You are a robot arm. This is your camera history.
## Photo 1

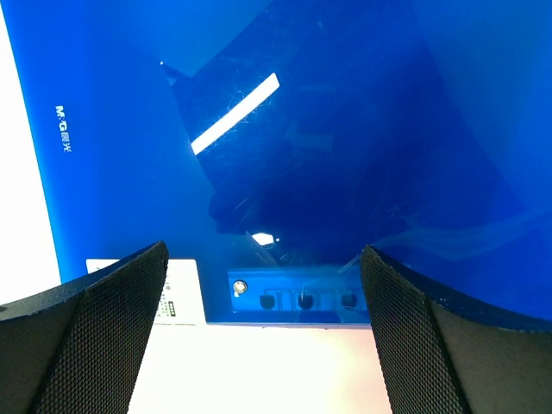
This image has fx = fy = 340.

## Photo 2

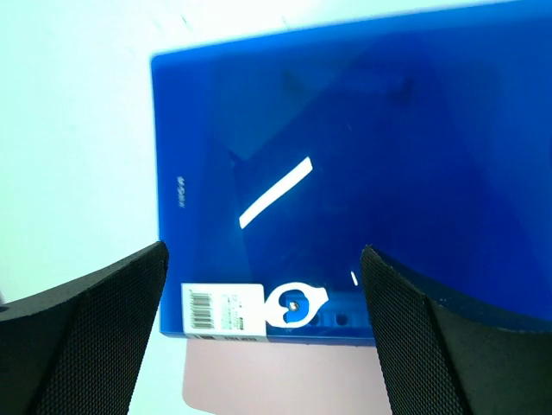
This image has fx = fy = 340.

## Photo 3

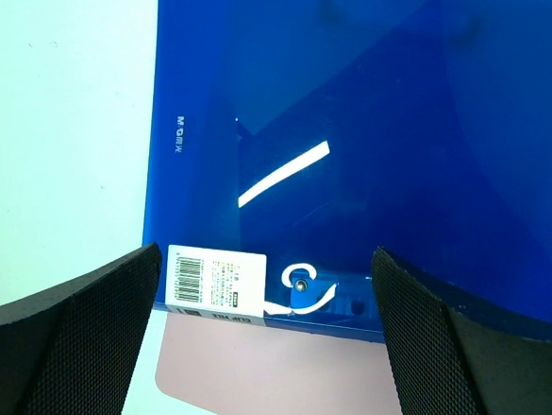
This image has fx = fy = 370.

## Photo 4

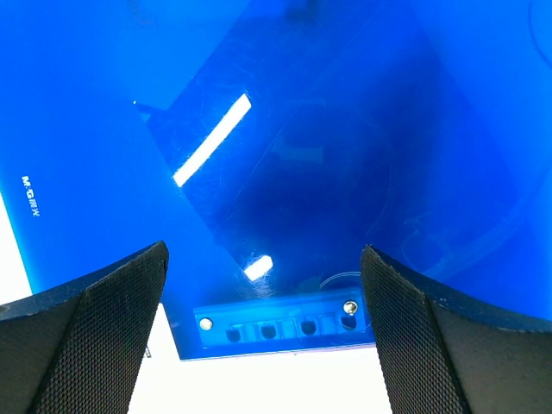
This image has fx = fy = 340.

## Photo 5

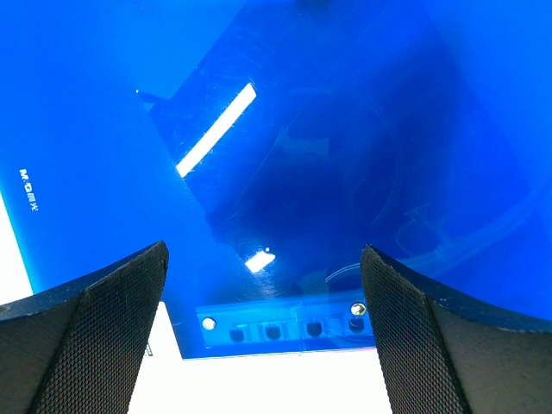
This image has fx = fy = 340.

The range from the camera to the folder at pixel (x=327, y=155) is 16.8 centimetres.
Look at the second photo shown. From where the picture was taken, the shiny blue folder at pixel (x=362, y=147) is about 25.4 centimetres away.
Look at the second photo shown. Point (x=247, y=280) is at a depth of 27.5 centimetres.
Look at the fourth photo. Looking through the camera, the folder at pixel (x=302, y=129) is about 17.4 centimetres away.
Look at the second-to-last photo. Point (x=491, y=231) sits 17.5 centimetres from the camera.
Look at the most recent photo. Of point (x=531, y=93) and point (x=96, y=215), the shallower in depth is point (x=531, y=93).
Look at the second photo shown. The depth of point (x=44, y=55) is 30.8 centimetres.
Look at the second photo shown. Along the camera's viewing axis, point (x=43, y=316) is 7.2 centimetres out.
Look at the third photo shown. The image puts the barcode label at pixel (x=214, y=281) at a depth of 24.9 centimetres.
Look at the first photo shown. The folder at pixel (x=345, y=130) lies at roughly 16.5 centimetres from the camera.
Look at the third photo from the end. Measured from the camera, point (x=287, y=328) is 25.4 centimetres away.
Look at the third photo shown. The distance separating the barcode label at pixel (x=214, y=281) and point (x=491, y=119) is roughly 20.0 centimetres.
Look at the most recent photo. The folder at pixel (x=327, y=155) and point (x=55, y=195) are 15.8 centimetres apart.
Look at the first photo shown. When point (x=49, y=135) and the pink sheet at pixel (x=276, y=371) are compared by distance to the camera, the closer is point (x=49, y=135).
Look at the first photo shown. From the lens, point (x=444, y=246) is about 17.5 centimetres away.
